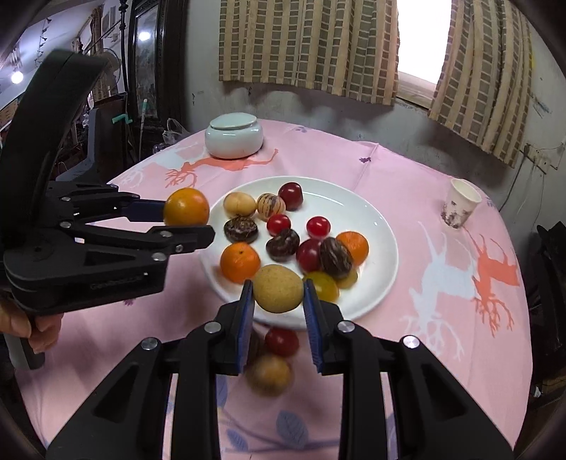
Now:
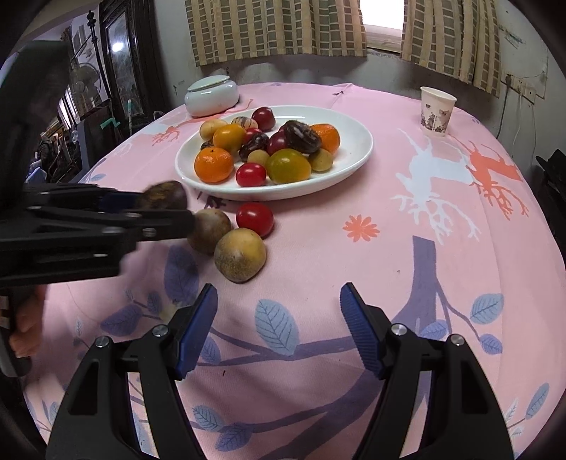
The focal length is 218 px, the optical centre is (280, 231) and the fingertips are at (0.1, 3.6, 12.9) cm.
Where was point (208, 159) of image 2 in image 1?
[237, 263]
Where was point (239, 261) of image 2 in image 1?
[268, 386]
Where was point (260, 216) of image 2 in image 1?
[287, 342]
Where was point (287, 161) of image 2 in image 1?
[319, 291]
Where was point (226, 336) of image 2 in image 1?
[253, 434]
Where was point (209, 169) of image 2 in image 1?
[238, 273]
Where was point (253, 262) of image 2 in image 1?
[279, 386]
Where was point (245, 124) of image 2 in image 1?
[274, 208]
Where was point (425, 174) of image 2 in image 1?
[434, 289]
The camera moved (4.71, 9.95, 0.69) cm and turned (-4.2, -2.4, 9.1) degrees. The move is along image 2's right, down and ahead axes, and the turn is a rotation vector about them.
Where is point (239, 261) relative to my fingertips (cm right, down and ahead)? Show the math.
In image 1: (268, 386)
Lens distortion: too large to triangulate
Depth by eye: about 15.0 cm
Right of the camera = (x - centre x) * depth / focal length = (239 - 280) * 15.0 / 218 = -2.8 cm
Down from the camera = (y - centre y) * depth / focal length = (261 - 231) * 15.0 / 218 = 2.1 cm
Offset = (right, down, depth) - fingertips = (-2.8, 2.1, 15.0) - (0.1, 3.6, 12.9) = (-2.9, -1.5, 2.1) cm
Between the fingers? no
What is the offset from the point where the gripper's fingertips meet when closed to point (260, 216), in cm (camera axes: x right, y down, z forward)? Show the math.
In image 1: (287, 342)
Lens distortion: too large to triangulate
Depth by eye: about 18.0 cm
Right of the camera = (x - centre x) * depth / focal length = (260 - 280) * 18.0 / 218 = -1.7 cm
Down from the camera = (y - centre y) * depth / focal length = (216 - 231) * 18.0 / 218 = -1.2 cm
Offset = (right, down, depth) - fingertips = (-1.7, -1.2, 18.0) - (0.1, 3.6, 12.9) = (-1.8, -4.8, 5.1) cm
Between the fingers? no
